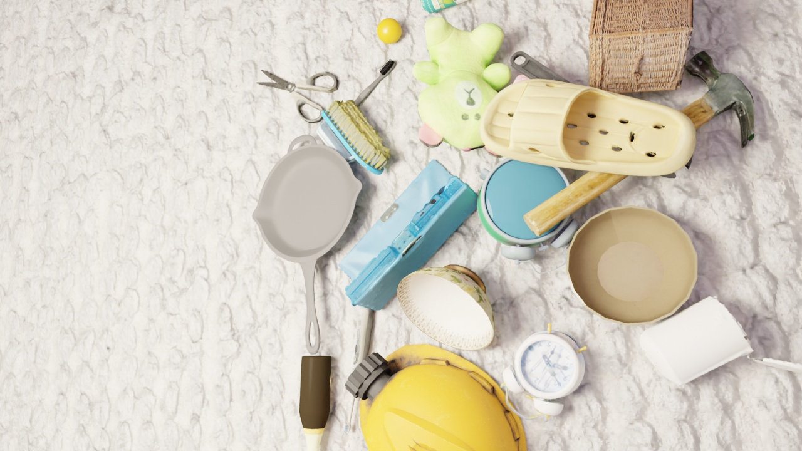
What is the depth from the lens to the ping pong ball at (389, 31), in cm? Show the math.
Opposite edges: (389, 17), (389, 44)
Physical span across the view ≈ 4.3 cm
Span in pixels = 44 - 17 = 27 px
Focal length ≈ 570 px
Depth = focal length · physical span / span in pixels = 570 · 4.3 / 27 = 90.8 cm
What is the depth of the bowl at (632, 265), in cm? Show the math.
Opposite edges: (567, 265), (697, 265)
Physical span across the view ≈ 16.7 cm
Span in pixels = 697 - 567 = 130 px
Depth = focal length · physical span / span in pixels = 570 · 16.7 / 130 = 73.2 cm
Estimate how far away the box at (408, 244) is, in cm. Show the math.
Opposite edges: (462, 180), (350, 302)
Physical span across the view ≈ 24.2 cm
Span in pixels = √((462 - 350)² + (302 - 180)²) = 166 px
Depth = focal length · physical span / span in pixels = 570 · 24.2 / 166 = 83.1 cm
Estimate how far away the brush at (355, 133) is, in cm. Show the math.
Opposite edges: (332, 102), (383, 170)
Physical span across the view ≈ 13.5 cm
Span in pixels = √((383 - 332)² + (170 - 102)²) = 85 px
Depth = focal length · physical span / span in pixels = 570 · 13.5 / 85 = 90.5 cm
